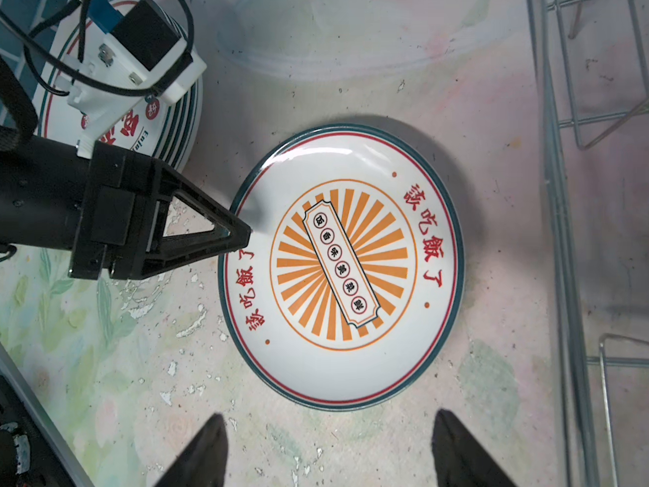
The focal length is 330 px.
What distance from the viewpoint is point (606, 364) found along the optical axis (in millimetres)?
173

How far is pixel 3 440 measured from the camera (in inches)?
14.01

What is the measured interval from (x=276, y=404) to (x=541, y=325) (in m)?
0.19

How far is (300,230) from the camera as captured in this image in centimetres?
24.6

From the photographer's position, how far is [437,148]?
0.22 m

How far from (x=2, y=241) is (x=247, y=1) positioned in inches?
10.52

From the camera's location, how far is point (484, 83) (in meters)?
0.21

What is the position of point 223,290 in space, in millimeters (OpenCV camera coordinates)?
(-76, 34, 252)

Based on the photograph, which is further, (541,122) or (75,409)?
(75,409)

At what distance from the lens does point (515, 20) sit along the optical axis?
208 millimetres

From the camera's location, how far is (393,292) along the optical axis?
0.22 meters

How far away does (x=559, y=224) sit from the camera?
188mm

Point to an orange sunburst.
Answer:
(341,263)

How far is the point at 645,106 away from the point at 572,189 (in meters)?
0.05

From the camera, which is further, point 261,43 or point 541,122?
point 261,43

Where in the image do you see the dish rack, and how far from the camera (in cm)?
(562,237), 18.7 cm

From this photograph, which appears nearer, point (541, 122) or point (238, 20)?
point (541, 122)

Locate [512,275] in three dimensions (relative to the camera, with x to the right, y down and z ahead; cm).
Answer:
(11.1, 1.8, 19.5)

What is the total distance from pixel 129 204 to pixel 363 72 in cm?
18.3
